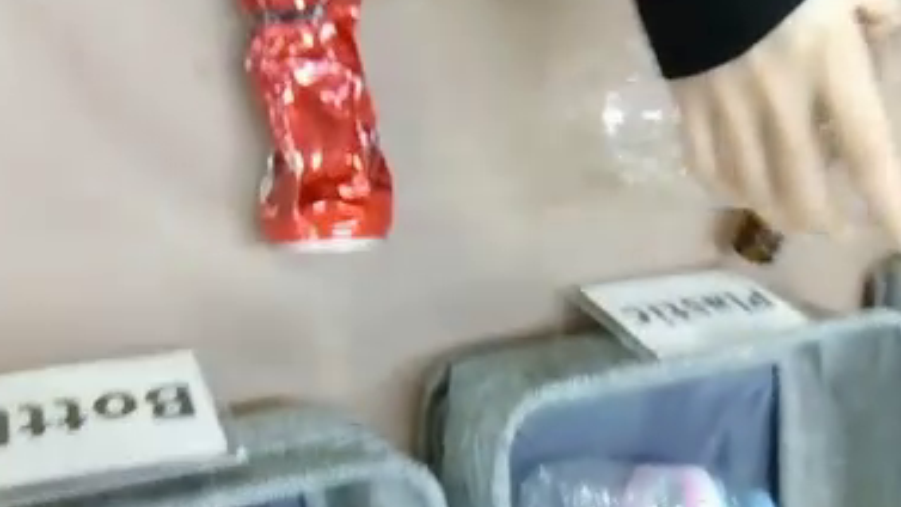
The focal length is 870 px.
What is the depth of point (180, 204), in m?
0.355
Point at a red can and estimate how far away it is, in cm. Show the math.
Position in the image: (328, 192)
Endpoints: (262, 104), (369, 94)
Span in the image = sqrt((369 - 262)**2 + (104 - 94)**2) = 107 px
Physical span ~ 4.3 cm
Distance from the camera = focal length * physical span / span in the image = 870 * 4.3 / 107 = 35.0 cm
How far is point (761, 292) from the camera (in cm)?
45.5
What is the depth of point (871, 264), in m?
0.555
